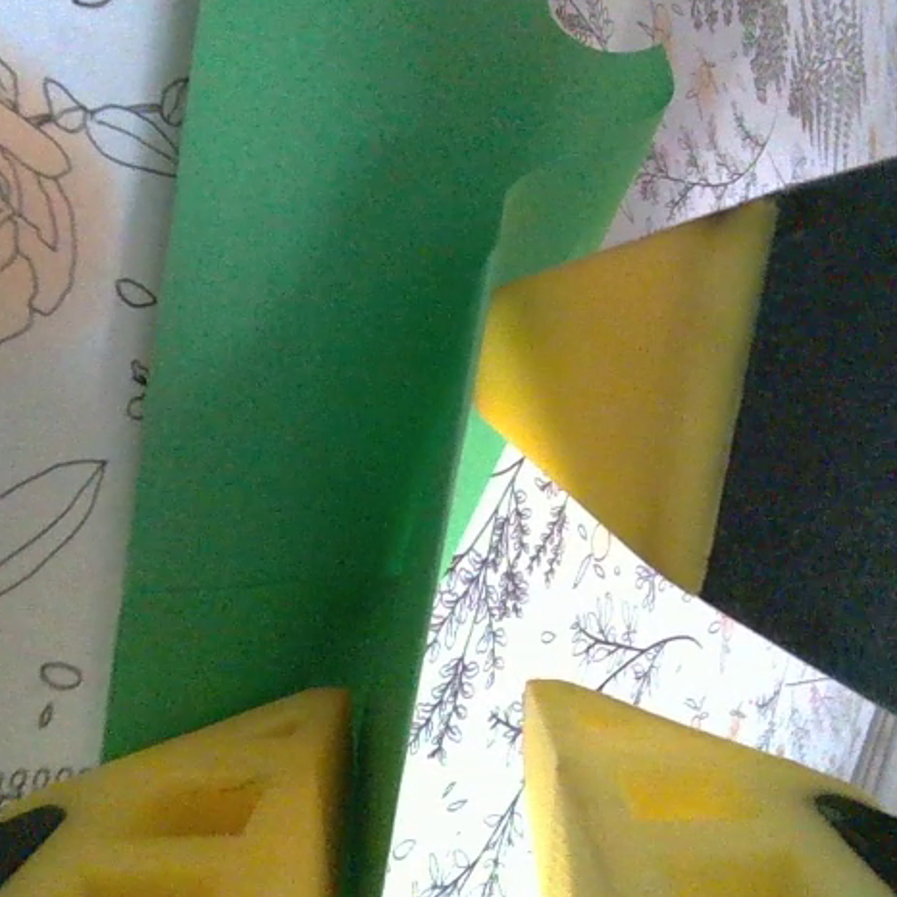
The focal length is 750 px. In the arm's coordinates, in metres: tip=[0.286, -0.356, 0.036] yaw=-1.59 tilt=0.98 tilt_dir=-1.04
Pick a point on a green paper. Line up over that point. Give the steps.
Green paper: pixel (403, 147)
Where the gripper would land: (379, 704)
Offset right in the picture: about 0.009 m
Offset up in the picture: about 0.077 m
Picture right, in the arm's axes = (cos(yaw), sin(yaw)) = (cos(-1.59), sin(-1.59)) = (-0.019, -1.000)
Picture up, in the arm's axes = (-sin(yaw), cos(yaw)) = (1.000, -0.019)
Move = offset right * picture right + offset up * picture up = 0.009 * (-0.019, -1.000) + 0.077 * (1.000, -0.019) = (0.077, -0.010) m
New position = tip + move = (0.286, -0.356) + (0.077, -0.010) = (0.363, -0.366) m
Distance to move = sqrt(0.077^2 + (-0.010)^2) = 0.078 m
Lined up already (within 0.02 m)? 0.078 >= 0.02, so no
